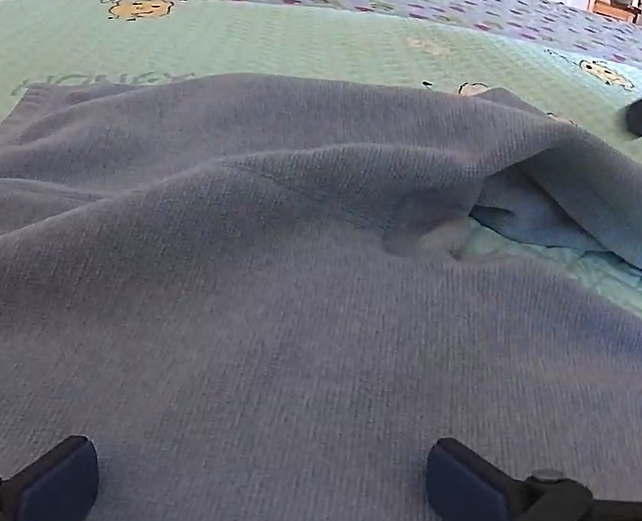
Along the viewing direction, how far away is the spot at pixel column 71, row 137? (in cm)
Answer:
25.5 centimeters
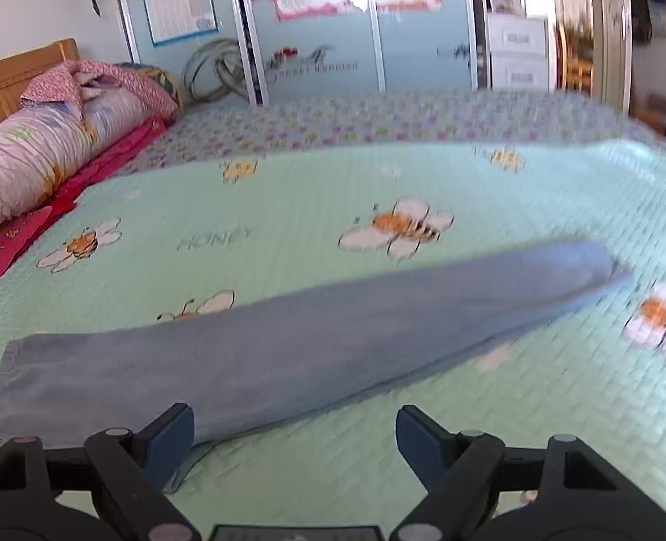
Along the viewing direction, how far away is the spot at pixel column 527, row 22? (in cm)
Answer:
186.6 centimeters
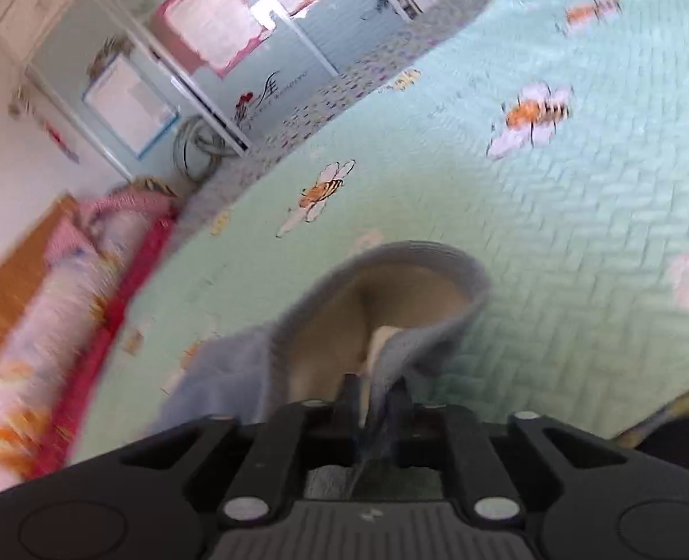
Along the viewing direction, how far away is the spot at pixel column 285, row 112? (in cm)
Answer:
238.8 centimeters
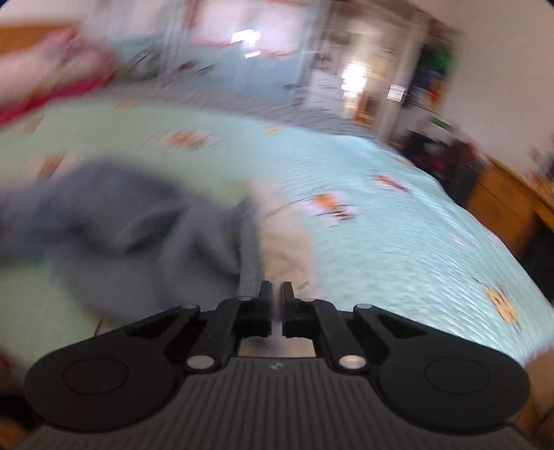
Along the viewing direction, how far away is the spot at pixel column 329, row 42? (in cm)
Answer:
223.9 centimeters
